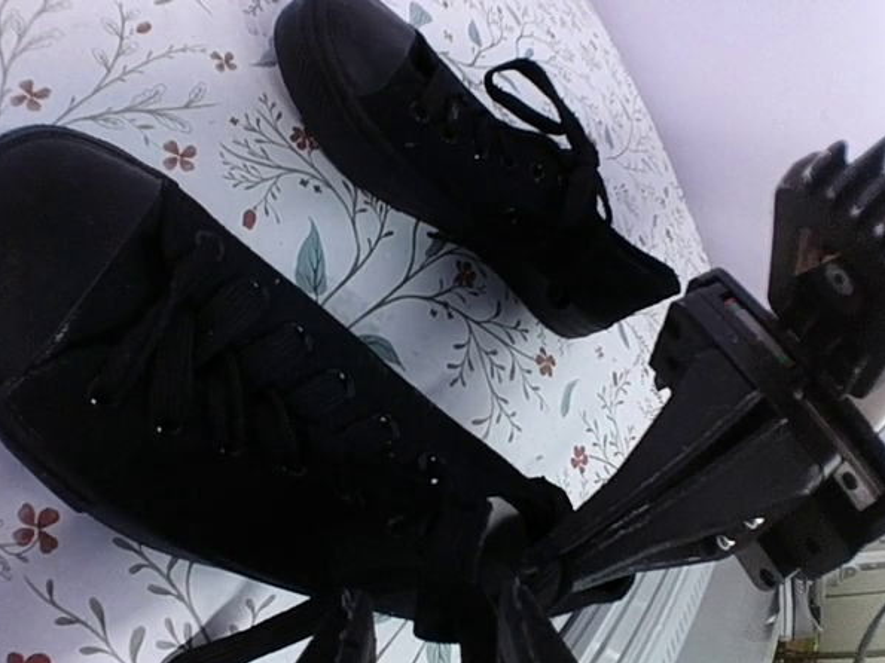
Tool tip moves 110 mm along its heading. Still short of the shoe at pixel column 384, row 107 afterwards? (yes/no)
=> Yes
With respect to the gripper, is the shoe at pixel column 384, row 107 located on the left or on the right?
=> Confirmed: left.
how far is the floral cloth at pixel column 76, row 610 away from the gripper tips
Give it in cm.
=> Roughly 10.6 cm.
